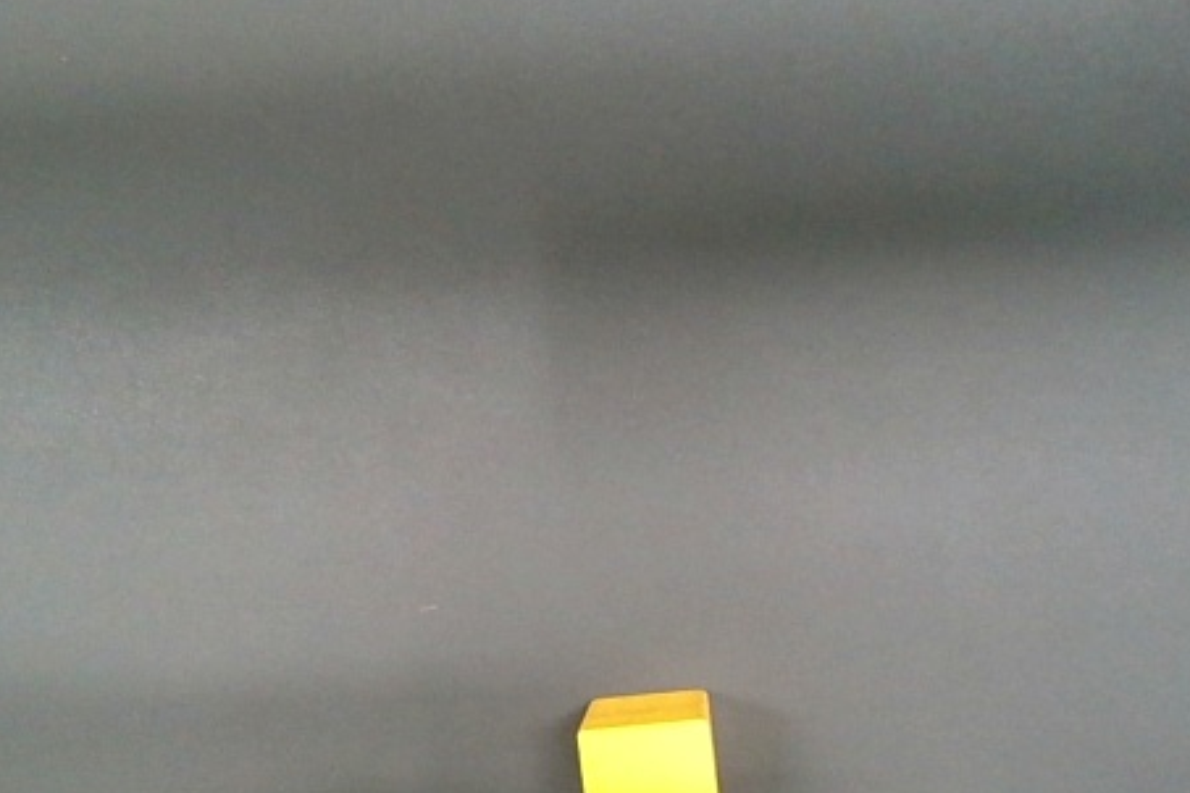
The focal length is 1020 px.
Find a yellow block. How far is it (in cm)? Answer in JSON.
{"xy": [647, 747], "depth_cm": 38.4}
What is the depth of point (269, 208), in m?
0.436
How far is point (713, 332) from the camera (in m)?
0.419
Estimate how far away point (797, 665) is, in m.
0.426
